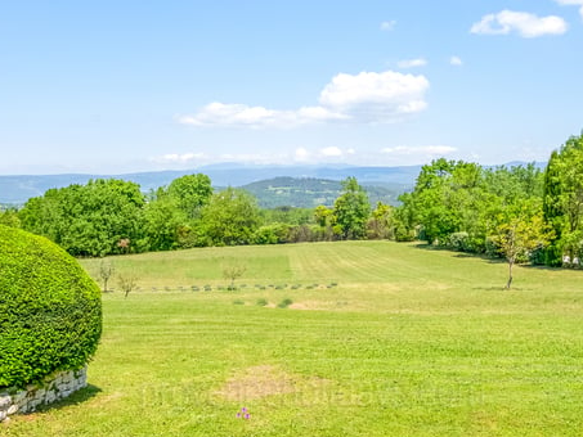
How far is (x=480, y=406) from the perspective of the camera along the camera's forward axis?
8350 millimetres

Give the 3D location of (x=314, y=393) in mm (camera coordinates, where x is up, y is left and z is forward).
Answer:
(-2813, -402, 9164)

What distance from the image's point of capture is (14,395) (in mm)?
8119

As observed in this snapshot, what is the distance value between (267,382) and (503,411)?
3886mm

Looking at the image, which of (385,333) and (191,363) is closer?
(191,363)

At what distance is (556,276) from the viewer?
96.3ft

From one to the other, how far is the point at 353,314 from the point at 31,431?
10985 millimetres

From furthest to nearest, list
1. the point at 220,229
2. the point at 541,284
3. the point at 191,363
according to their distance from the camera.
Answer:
1. the point at 220,229
2. the point at 541,284
3. the point at 191,363

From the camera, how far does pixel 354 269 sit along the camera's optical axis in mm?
39131

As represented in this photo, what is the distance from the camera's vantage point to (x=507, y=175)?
5646cm

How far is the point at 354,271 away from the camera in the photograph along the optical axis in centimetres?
3745

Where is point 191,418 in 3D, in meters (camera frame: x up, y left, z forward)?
(-2.81, 1.39, 8.12)

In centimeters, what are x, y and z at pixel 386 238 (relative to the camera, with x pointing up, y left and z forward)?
(-243, -1208, 6994)

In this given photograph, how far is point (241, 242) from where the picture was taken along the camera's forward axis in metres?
70.2

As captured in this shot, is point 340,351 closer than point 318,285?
Yes

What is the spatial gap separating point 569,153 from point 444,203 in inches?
721

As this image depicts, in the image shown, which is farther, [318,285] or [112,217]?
[112,217]

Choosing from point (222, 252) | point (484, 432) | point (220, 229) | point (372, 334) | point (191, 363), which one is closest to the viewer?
point (484, 432)

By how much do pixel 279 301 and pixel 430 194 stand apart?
39.6m

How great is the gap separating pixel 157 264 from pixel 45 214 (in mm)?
17172

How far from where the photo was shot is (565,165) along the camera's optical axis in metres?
35.1

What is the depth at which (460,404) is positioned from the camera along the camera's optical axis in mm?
8493

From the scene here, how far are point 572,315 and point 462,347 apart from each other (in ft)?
19.3
